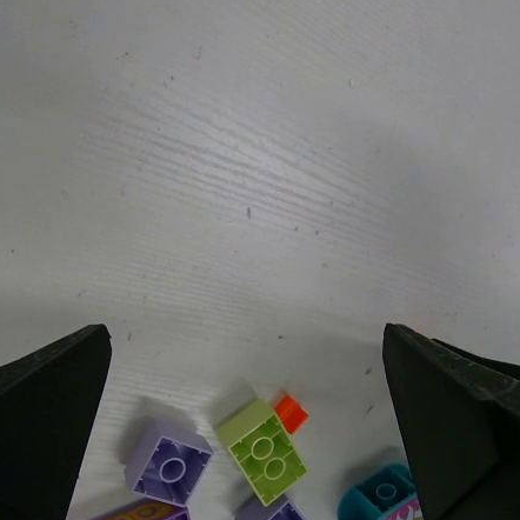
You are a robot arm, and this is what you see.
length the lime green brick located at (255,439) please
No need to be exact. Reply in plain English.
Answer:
From one end to the other, the lime green brick located at (255,439) is roughly 5 centimeters.
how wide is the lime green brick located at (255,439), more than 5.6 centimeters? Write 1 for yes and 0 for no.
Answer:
0
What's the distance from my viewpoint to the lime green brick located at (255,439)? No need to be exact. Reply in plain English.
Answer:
The camera's distance to the lime green brick located at (255,439) comes out to 24 centimeters.
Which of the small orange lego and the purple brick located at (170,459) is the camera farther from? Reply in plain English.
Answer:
Given the small orange lego and the purple brick located at (170,459), the farther one from the lens is the small orange lego.
